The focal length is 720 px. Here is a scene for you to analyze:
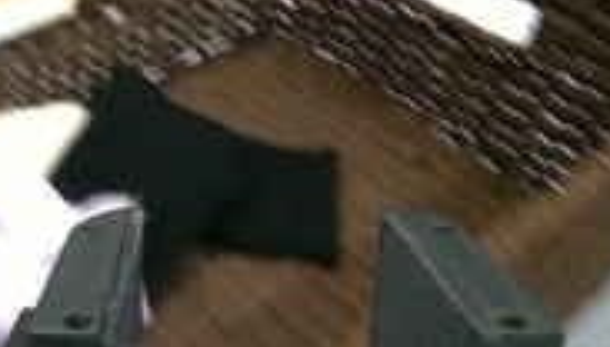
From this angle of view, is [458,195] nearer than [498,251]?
No

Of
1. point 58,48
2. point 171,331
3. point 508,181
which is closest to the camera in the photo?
point 171,331

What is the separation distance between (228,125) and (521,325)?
0.338 m

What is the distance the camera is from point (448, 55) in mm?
401

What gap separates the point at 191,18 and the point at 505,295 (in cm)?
36.5

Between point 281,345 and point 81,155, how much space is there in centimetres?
12.5

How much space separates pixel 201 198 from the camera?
0.317m

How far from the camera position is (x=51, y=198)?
30.2 centimetres

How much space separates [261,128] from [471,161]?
11.3 centimetres

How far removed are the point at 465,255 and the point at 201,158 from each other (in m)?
0.247

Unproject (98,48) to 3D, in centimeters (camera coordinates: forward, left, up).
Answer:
(37.9, 11.1, 6.7)

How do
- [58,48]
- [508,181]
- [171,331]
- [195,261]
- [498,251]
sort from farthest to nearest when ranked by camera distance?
[508,181] → [58,48] → [195,261] → [171,331] → [498,251]

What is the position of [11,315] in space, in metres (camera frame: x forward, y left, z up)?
(0.240, 0.103, -0.050)

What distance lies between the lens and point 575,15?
0.351 metres

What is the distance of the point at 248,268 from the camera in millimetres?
328

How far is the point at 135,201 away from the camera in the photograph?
0.314 meters

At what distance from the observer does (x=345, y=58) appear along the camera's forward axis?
0.450 metres

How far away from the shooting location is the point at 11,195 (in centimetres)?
30.0

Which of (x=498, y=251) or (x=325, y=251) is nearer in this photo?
(x=498, y=251)

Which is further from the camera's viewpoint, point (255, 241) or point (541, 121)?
point (541, 121)

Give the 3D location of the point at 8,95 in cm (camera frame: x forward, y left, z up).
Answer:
(34.9, 14.9, 4.0)

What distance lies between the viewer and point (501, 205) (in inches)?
15.05

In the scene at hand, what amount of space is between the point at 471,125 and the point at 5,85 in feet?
0.800
